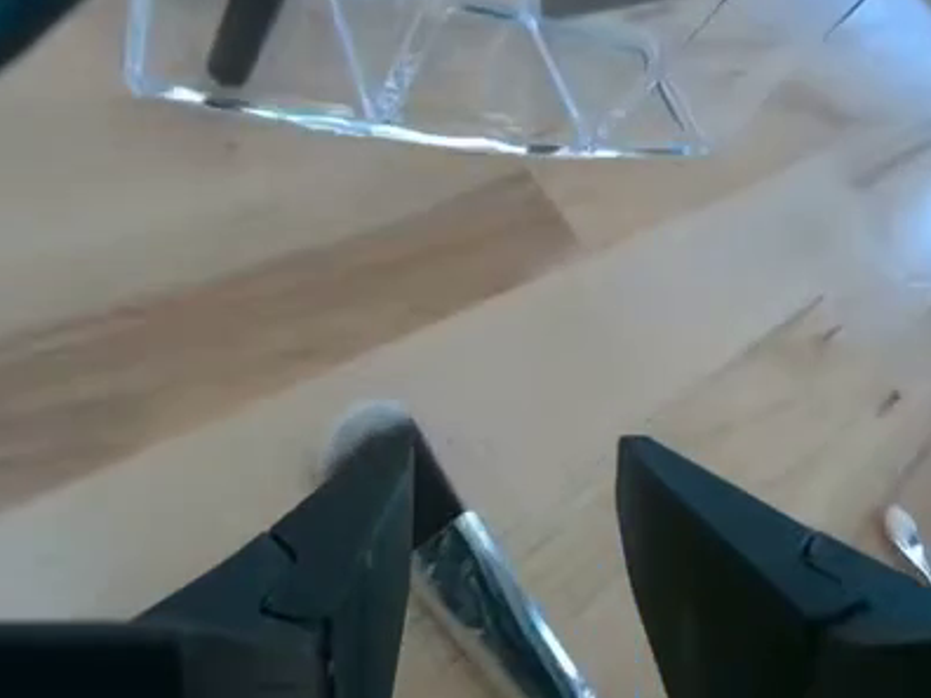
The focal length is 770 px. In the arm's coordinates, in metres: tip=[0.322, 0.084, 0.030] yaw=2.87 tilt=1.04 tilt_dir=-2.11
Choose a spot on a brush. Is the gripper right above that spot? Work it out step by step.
Brush: at (476, 600)
Where the gripper would land: (419, 564)
Gap right in the image: about 0.012 m
Gap up in the image: about -0.004 m
Image right, in the arm's axes = (cos(yaw), sin(yaw)) = (cos(2.87), sin(2.87)) = (-0.963, 0.268)
Image up, in the arm's axes = (-sin(yaw), cos(yaw)) = (-0.268, -0.963)
Move = gap right * image right + gap up * image up = 0.012 * (-0.963, 0.268) + (-0.004) * (-0.268, -0.963) = (-0.010, 0.007) m
New position = tip + move = (0.322, 0.084) + (-0.010, 0.007) = (0.312, 0.091) m
Distance to move = sqrt((-0.010)^2 + 0.007^2) = 0.012 m
Lined up (within 0.02 m)? 0.012 < 0.02, so yes
